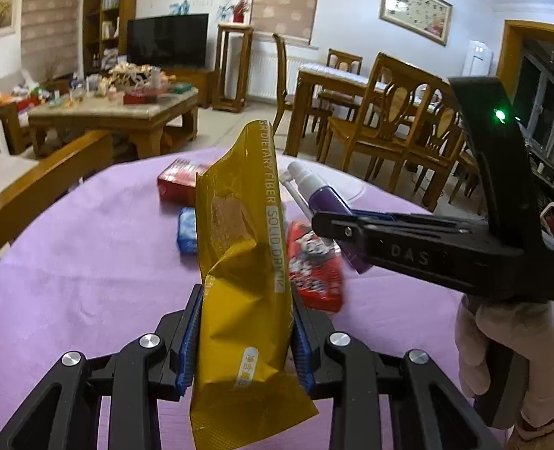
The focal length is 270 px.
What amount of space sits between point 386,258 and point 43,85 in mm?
3806

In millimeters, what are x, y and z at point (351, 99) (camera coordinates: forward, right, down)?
(2771, 901, -1441)

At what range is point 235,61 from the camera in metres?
2.924

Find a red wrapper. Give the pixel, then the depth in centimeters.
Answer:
(316, 270), 22.2 centimeters

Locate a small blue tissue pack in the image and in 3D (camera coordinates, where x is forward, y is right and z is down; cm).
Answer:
[187, 231], at (24.8, -8.6, 0.6)

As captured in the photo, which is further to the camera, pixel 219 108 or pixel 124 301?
pixel 219 108

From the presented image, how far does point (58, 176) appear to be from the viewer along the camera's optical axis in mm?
629

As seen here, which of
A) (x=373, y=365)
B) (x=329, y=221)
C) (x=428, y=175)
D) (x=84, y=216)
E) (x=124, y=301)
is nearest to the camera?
(x=373, y=365)

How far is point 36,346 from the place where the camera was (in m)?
0.131

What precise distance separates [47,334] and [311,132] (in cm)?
294.5

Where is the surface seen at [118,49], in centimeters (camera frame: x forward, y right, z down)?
(270.4, -219.1, -256.8)

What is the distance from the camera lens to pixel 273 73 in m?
3.096

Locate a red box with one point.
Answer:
[178, 180]

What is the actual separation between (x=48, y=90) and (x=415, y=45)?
465.7 centimetres

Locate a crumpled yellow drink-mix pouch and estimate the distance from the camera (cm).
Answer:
(243,265), 9.5 cm

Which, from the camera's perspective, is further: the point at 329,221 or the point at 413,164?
the point at 413,164

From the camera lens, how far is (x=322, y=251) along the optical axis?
0.782ft

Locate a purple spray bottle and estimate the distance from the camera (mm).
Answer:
(320, 192), 219 mm

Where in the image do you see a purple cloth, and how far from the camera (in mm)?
(79,283), 194 mm

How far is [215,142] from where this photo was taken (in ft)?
7.368

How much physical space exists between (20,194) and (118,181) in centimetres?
52.9

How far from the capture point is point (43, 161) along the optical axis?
0.620 metres

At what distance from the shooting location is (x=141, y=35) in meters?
2.573
